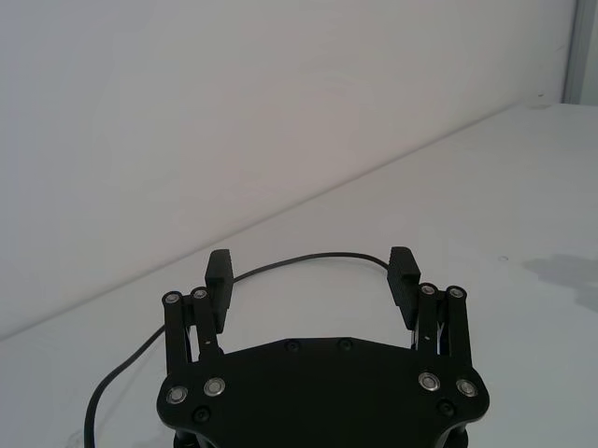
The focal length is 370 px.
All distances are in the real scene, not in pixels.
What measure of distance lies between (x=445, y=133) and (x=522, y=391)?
1.825ft

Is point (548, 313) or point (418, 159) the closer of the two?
point (548, 313)

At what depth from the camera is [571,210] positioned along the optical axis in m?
0.402

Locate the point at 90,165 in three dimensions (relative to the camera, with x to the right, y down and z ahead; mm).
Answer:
(-231, -67, 405)

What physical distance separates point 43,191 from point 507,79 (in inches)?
31.89

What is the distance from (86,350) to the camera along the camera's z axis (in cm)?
39.4

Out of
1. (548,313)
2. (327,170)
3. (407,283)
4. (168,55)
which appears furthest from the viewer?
(327,170)

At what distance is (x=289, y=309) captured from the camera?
15.04 inches

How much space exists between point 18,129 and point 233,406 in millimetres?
391

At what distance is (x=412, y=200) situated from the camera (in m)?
0.493

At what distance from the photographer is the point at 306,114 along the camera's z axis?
0.527 m

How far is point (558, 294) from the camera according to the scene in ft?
0.995

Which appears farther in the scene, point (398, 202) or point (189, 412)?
point (398, 202)

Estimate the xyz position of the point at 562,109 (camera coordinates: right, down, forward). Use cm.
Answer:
(49.5, -21.7, 68.0)

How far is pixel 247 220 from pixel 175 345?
0.415m

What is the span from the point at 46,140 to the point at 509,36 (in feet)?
2.533

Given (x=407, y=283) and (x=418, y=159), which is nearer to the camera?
(x=407, y=283)

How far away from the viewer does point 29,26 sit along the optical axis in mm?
334

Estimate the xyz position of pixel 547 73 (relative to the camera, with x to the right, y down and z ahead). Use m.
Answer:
(0.539, -0.331, 0.788)

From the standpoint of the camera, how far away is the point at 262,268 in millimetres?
441

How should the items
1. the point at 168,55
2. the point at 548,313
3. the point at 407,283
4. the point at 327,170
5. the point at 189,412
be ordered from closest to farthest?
the point at 189,412 < the point at 407,283 < the point at 548,313 < the point at 168,55 < the point at 327,170

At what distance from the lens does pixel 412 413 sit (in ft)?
0.317

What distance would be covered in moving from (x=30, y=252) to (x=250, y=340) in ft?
0.881
